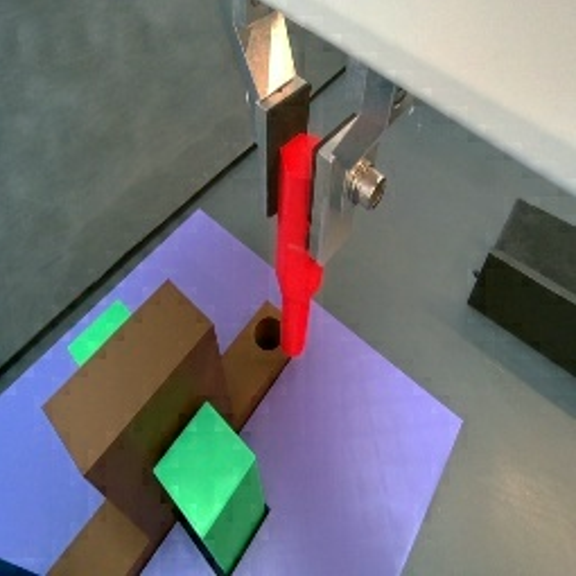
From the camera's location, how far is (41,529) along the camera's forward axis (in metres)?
0.179

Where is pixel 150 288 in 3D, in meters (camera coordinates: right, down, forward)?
(-0.102, 0.000, 0.258)

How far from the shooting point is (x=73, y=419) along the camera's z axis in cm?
12.4

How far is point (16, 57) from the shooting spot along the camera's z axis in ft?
0.986

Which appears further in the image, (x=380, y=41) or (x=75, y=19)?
(x=75, y=19)

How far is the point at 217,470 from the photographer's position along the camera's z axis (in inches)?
5.49

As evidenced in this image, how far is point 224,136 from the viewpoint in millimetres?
407

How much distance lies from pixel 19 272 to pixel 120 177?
0.109 meters

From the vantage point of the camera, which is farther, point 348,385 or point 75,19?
point 75,19

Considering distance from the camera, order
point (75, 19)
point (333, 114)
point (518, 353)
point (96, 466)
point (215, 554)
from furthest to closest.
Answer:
point (333, 114), point (75, 19), point (518, 353), point (215, 554), point (96, 466)

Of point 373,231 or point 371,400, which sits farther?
point 373,231

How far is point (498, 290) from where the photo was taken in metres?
0.286

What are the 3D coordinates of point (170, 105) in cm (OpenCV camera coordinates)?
(-12.6, -14.7, 37.4)

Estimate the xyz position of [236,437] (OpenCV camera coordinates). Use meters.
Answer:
(-0.022, 0.047, 0.146)

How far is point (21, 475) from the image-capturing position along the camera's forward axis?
0.192m

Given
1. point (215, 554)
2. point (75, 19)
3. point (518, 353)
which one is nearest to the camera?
point (215, 554)

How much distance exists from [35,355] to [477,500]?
1.162 ft

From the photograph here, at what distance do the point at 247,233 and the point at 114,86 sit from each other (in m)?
0.170

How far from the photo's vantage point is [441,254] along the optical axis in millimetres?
344

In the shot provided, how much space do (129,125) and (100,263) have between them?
0.356 ft

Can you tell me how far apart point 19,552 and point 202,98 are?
1.125 ft

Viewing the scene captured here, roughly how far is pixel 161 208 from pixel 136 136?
5.9 cm

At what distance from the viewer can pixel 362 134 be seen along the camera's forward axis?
103mm
